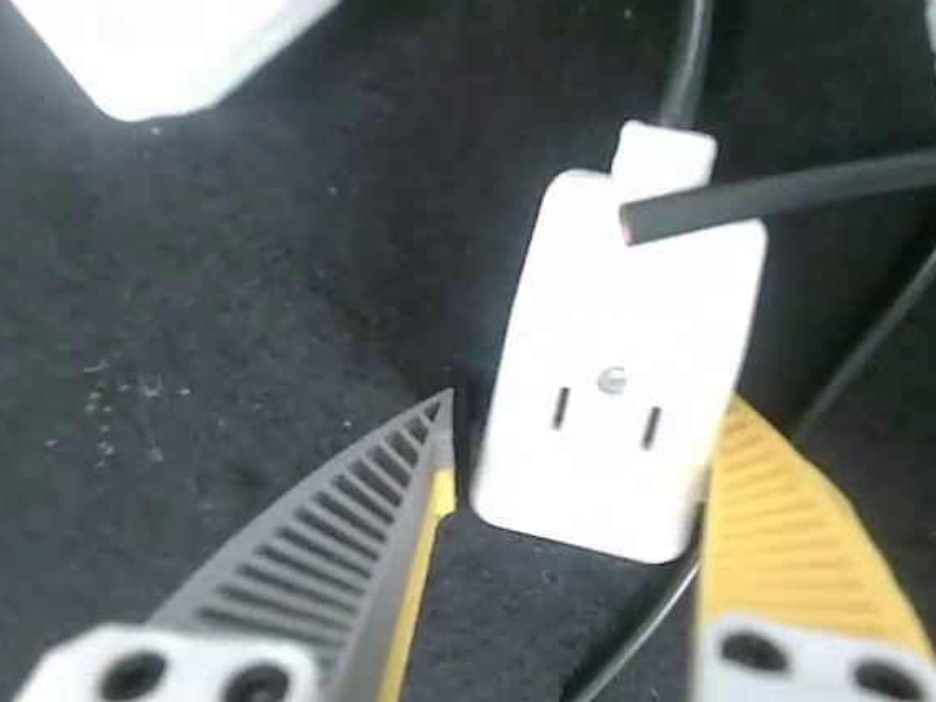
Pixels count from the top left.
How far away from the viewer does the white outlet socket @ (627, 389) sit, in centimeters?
10.2
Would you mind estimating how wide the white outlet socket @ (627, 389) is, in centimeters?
3.2
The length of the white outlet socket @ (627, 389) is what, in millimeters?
59
